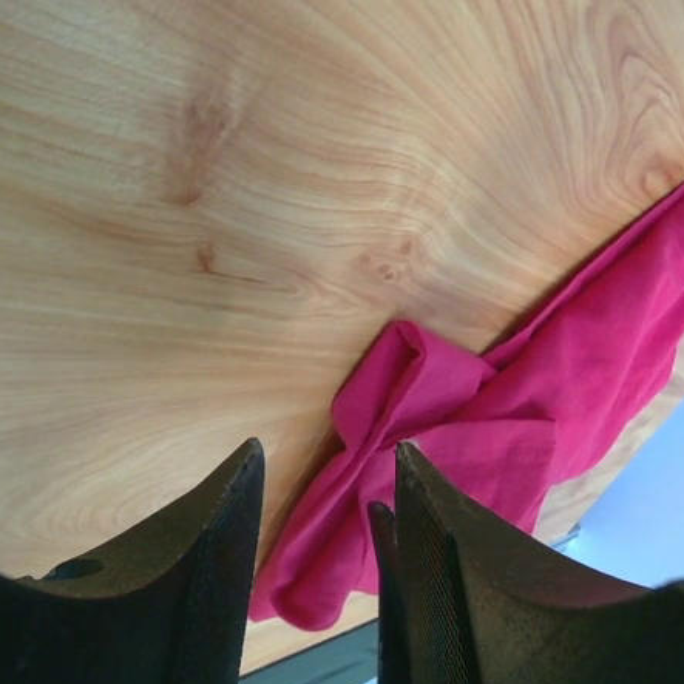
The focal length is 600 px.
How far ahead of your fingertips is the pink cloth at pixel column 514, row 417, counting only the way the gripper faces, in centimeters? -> 9 centimeters
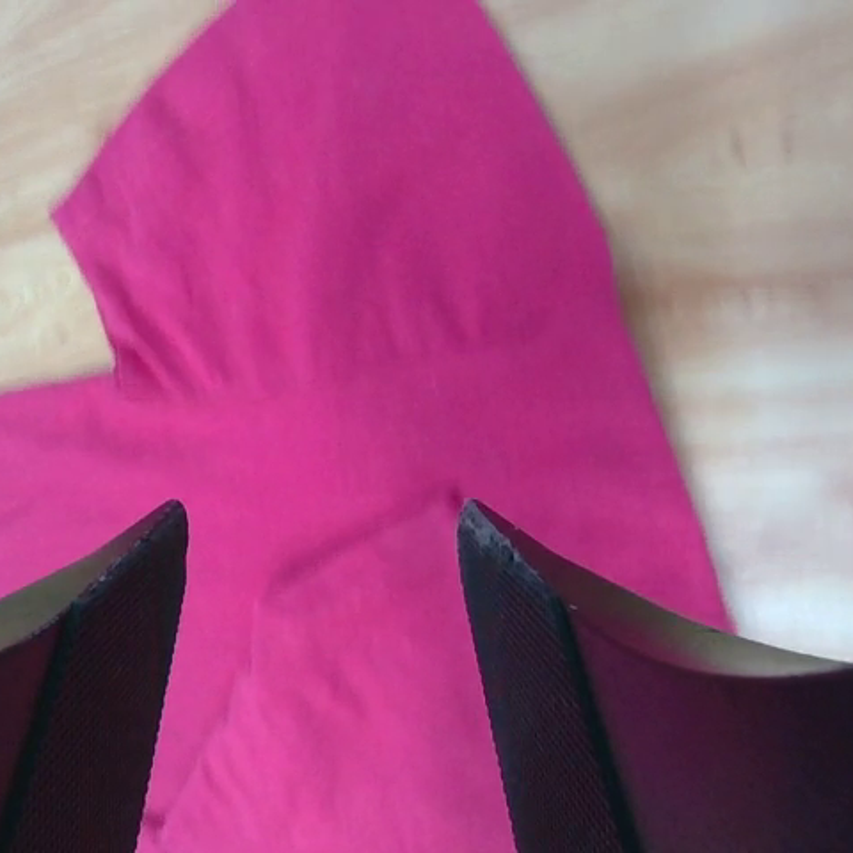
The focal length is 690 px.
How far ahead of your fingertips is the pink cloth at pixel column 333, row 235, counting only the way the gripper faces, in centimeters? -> 14 centimeters
